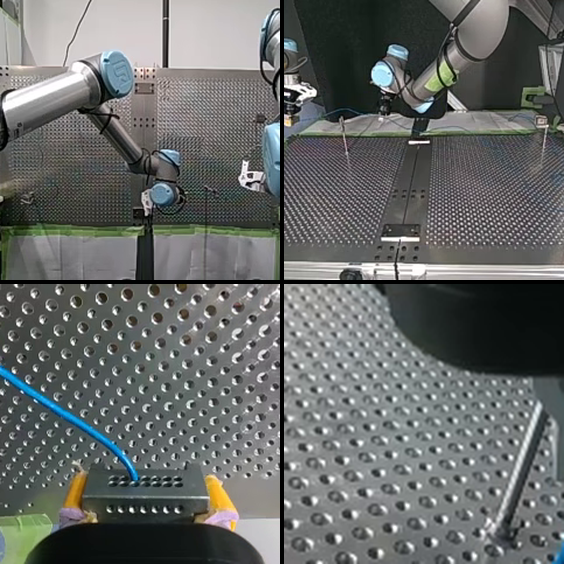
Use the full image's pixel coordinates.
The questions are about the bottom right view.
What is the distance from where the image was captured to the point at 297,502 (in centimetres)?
35.4

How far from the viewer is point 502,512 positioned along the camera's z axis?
0.36 meters

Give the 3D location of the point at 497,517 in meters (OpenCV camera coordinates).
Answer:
(0.037, 0.047, 0.368)

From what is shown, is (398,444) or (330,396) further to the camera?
(330,396)

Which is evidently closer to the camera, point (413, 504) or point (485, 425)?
point (413, 504)

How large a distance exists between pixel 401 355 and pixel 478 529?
185 millimetres

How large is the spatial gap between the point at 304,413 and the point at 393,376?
83 mm

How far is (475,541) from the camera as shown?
0.36 metres

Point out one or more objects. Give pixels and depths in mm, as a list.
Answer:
- post [519,473]: 350 mm

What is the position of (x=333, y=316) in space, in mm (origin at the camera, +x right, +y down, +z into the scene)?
(-64, -77, 547)

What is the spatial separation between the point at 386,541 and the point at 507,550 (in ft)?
0.19

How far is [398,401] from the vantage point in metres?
0.46

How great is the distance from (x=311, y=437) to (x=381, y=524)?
0.249 feet

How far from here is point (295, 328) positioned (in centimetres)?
51.1

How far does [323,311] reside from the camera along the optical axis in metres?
0.55

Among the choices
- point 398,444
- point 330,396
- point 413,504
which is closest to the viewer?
point 413,504

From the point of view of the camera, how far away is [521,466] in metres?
0.35

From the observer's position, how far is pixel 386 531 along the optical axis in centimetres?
35.5
